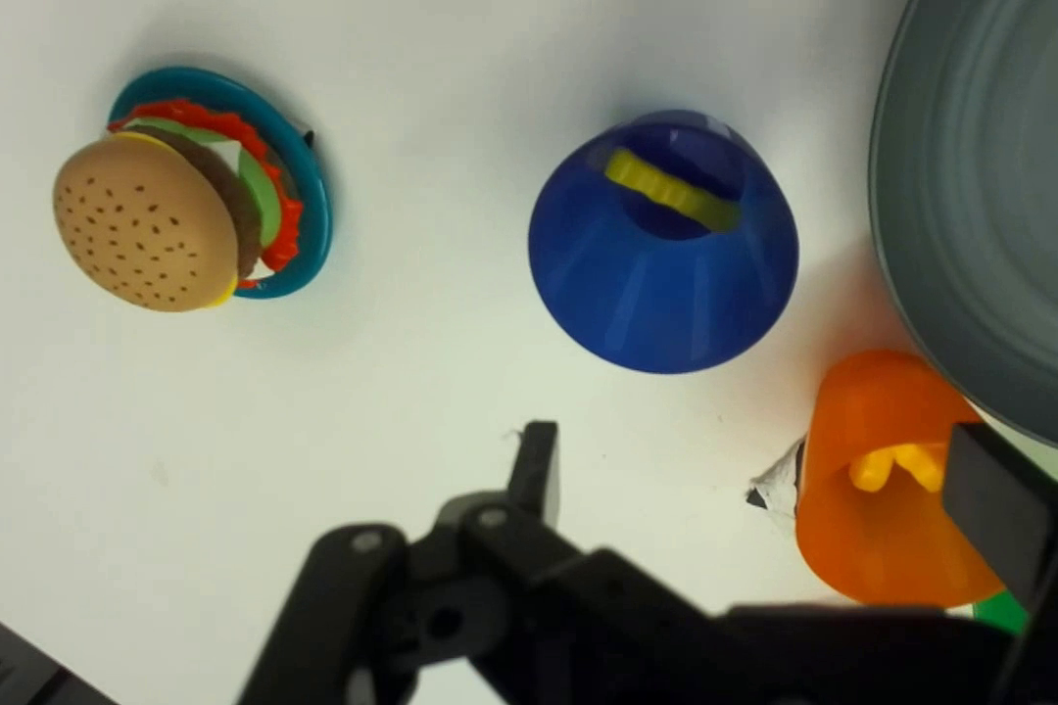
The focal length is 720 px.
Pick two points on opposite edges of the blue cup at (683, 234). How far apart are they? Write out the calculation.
Actual size ≈ 7.6 cm
Edge pixels: (556, 320), (771, 176)
Size in the image = √((771 - 556)² + (320 - 176)²) = 259 px
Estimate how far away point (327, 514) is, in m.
0.406
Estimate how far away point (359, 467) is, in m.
0.382
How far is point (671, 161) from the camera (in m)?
0.261
